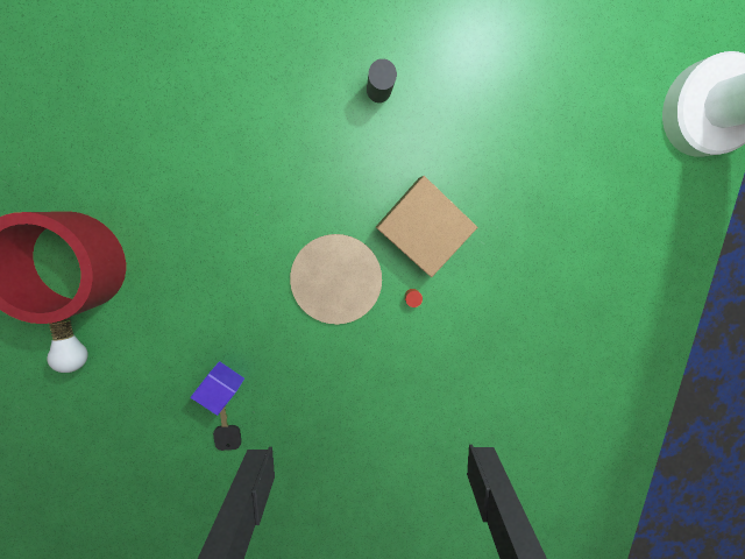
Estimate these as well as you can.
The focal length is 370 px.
Question: In the end effector's frame, what's the up/down move from the current aim to the box at (426, 226)? (Unit: millimeters) Tell me briefly.
Answer: Should be 53 mm up.

Question: how far ahead of the gripper tips is the cube at (218, 388) along its axis
(Unit: millimeters) Tell me briefly.
Answer: Roughly 215 mm.

Question: The bulb is how far from the camera? (Unit: millimeters) Tell me briefly.
Answer: Around 349 mm.

